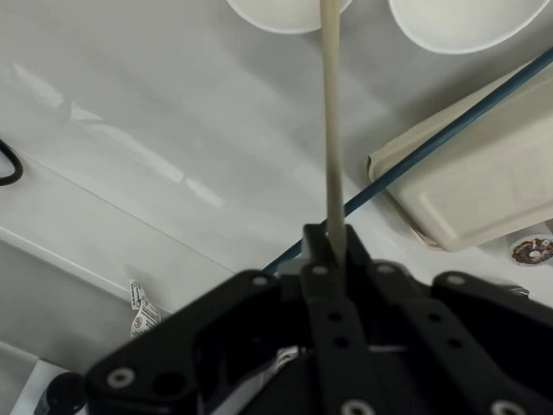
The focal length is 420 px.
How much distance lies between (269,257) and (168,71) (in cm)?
27.7

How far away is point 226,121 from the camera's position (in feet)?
1.430

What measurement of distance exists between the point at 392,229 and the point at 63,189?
0.402 meters

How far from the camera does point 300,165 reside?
0.462 metres

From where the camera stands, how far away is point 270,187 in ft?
1.602

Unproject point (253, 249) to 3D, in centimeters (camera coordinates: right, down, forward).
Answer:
(-3.1, 5.6, 56.4)

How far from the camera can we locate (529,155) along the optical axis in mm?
345

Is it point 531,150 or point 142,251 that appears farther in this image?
point 142,251

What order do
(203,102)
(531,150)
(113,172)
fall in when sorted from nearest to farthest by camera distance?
(531,150), (203,102), (113,172)

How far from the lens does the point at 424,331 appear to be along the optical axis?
0.095m

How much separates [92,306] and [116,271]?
0.047 meters

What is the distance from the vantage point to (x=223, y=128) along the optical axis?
1.453ft

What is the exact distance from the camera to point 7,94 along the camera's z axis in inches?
17.38

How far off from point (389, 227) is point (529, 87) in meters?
0.221

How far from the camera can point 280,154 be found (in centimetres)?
45.6

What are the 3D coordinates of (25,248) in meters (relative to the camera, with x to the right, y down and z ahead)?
(-0.275, 0.044, 0.446)

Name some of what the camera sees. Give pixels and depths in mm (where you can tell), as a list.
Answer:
- blue cable (454, 129)
- beige tray (517, 168): 354 mm
- thin beige stick (330, 116)

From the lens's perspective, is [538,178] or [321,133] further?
[321,133]
